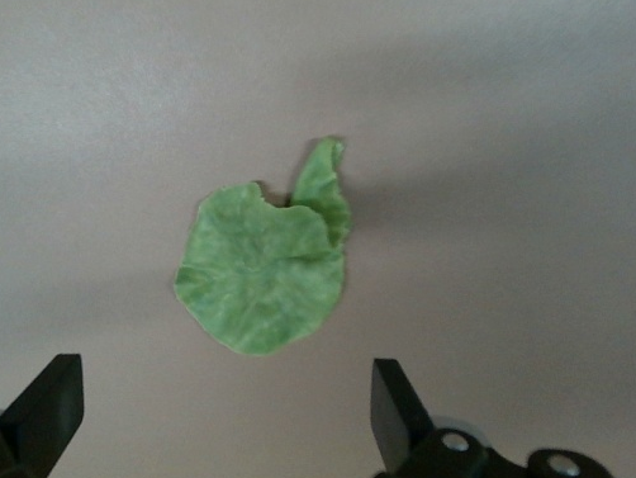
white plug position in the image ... Not in this picture.
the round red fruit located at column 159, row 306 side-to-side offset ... Not in the image.
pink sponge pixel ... Pink sponge not visible.
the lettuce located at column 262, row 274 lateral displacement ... Right by 0.5 inches.
